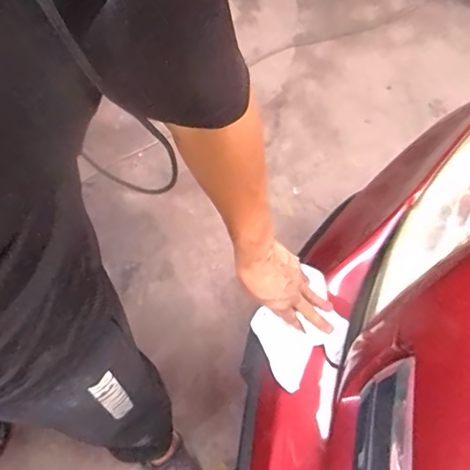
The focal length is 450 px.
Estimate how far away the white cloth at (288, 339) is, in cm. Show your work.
Opposite edges: (303, 263), (290, 393)
Physical span ≈ 19.1 cm
Apparent span = √((303 - 290)² + (393 - 263)²) = 131 px
Depth = focal length · physical span / apparent span = 450 · 19.1 / 131 = 65.6 cm
